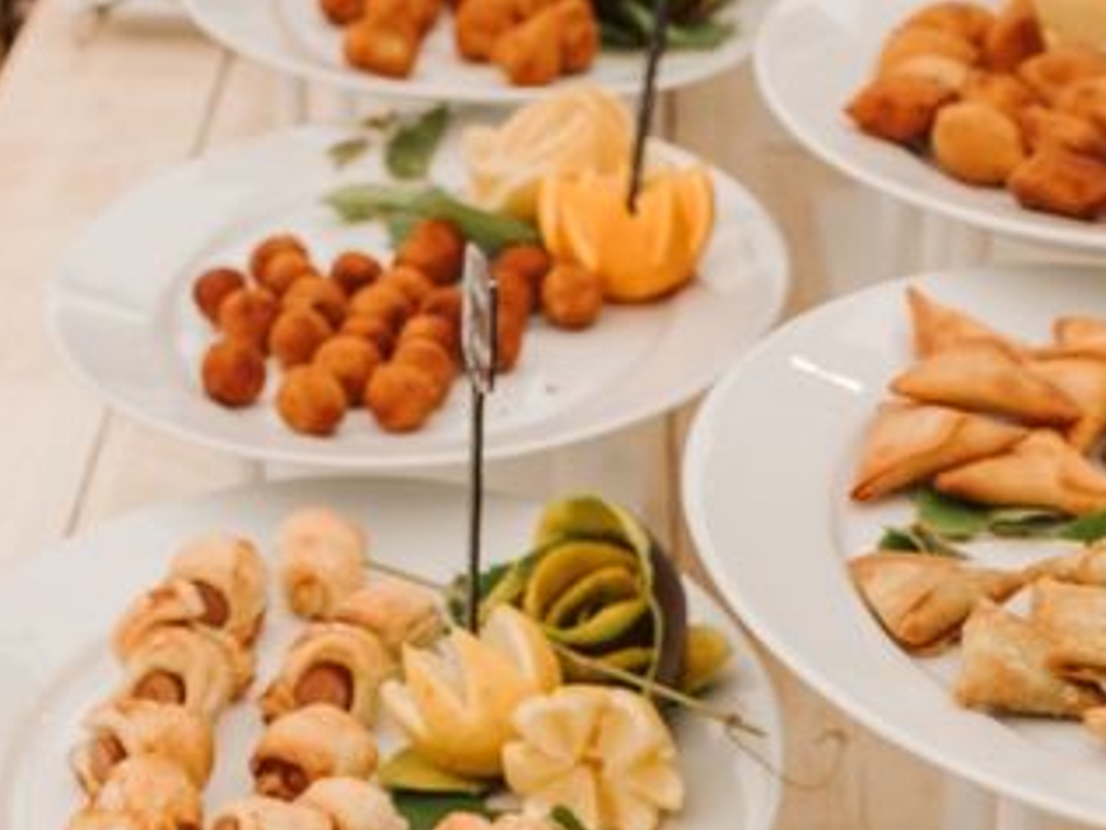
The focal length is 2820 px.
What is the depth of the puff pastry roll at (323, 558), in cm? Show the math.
Edges: (323, 508), (323, 619)
True size ~ 5.2 cm
Size in pixels = 619 - 508 = 111 px
Distance = focal length * true size / size in pixels = 2820 * 5.2 / 111 = 132.1 cm
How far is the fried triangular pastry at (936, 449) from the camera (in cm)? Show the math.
Edges: (851, 497), (1028, 430)
True size ~ 8.1 cm
Size in pixels = sqrt((1028 - 851)**2 + (497 - 430)**2) = 189 px
Distance = focal length * true size / size in pixels = 2820 * 8.1 / 189 = 120.9 cm
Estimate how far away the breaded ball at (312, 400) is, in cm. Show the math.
Edges: (275, 402), (348, 403)
True size ~ 3.7 cm
Size in pixels = sqrt((348 - 275)**2 + (403 - 402)**2) = 73 px
Distance = focal length * true size / size in pixels = 2820 * 3.7 / 73 = 142.9 cm
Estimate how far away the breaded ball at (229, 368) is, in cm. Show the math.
Edges: (232, 335), (232, 409)
True size ~ 3.8 cm
Size in pixels = 409 - 335 = 74 px
Distance = focal length * true size / size in pixels = 2820 * 3.8 / 74 = 144.8 cm
